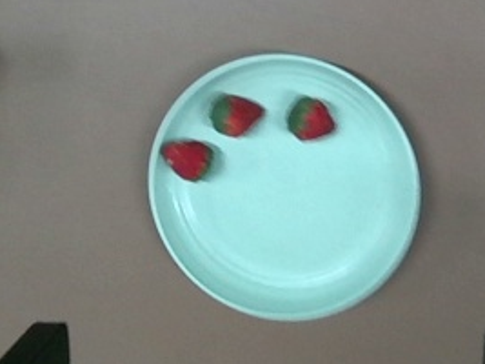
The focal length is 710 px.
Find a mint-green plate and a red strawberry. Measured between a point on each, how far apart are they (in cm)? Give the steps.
Mint-green plate: pixel (293, 230), depth ≈ 53.9 cm
Red strawberry: pixel (309, 121), depth ≈ 50.8 cm
Offset across the image ≈ 8.5 cm
Depth offset = 53.9 − 50.8 = 3.1 cm
Distance = √(offset across the image² + depth offset²) = √(8.5² + 3.1²) = 9.0 cm
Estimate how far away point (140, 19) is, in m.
0.53
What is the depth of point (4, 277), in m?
0.58
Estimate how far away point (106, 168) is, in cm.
55.4
